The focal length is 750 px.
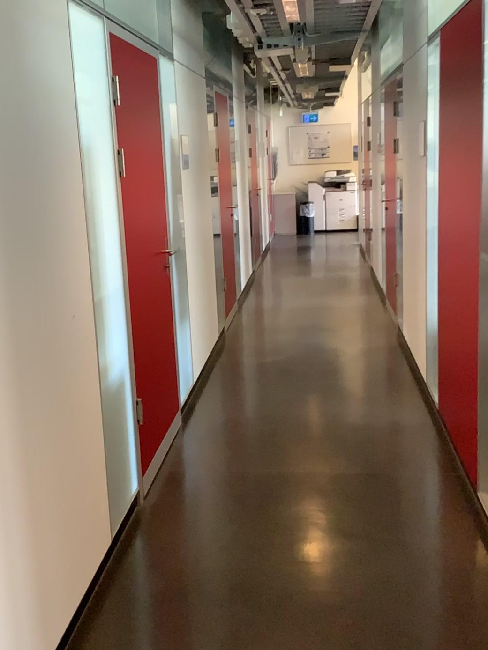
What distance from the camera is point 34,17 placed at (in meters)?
2.26

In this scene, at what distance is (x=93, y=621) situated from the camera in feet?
8.67

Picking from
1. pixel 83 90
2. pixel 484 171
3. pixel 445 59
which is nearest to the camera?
pixel 484 171

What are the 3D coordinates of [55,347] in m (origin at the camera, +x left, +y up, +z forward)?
(0.61, -0.07, 2.43)

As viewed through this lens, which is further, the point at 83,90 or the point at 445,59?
the point at 445,59

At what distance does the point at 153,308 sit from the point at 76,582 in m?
1.52

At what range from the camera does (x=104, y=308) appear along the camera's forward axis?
9.65 ft

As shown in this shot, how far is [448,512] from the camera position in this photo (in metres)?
3.31

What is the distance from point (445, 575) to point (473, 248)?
4.45 feet

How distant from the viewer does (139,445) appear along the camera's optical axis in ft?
11.6

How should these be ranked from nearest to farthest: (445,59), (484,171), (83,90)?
1. (484,171)
2. (83,90)
3. (445,59)

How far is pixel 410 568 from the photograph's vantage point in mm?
2887

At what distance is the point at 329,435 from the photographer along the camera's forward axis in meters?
4.21

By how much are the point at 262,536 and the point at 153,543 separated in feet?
1.48

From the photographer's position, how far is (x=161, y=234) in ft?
12.9

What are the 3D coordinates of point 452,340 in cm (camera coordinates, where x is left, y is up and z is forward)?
(-102, -7, 369)

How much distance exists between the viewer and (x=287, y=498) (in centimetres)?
348

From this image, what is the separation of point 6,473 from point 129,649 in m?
0.83

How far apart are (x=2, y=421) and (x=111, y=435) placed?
1039 mm

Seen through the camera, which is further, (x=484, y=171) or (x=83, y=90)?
(x=83, y=90)

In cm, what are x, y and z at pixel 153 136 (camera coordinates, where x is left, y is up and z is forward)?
(47, 98, 383)

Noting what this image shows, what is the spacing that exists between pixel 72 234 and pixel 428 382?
265cm
